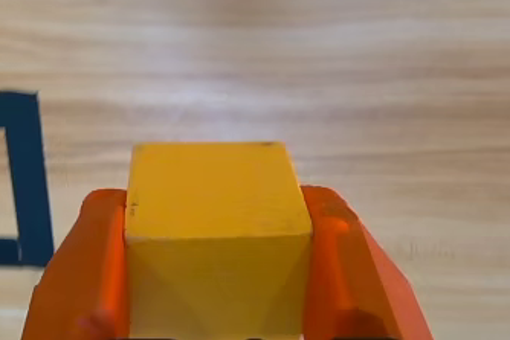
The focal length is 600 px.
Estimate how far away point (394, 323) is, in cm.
9.7
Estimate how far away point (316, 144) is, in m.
0.295
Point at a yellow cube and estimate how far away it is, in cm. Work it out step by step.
Location: (220, 230)
Opposite edges: (127, 250), (309, 250)
Size in pixels = 309 - 127 = 182 px
Physical size ~ 3.8 cm
Distance from the camera = focal length * physical size / size in pixels = 600 * 3.8 / 182 = 12.5 cm
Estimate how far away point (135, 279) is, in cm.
13.0
